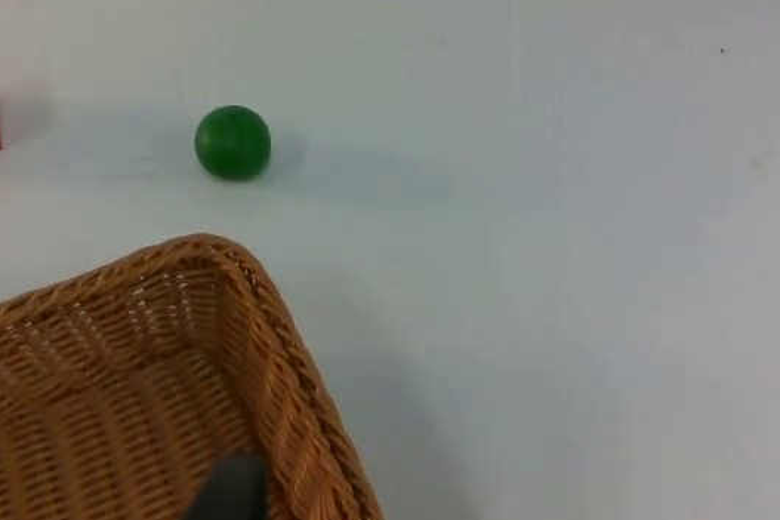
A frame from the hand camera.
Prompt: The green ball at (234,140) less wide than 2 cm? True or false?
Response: false

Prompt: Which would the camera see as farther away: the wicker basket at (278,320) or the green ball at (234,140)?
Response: Farther: the green ball

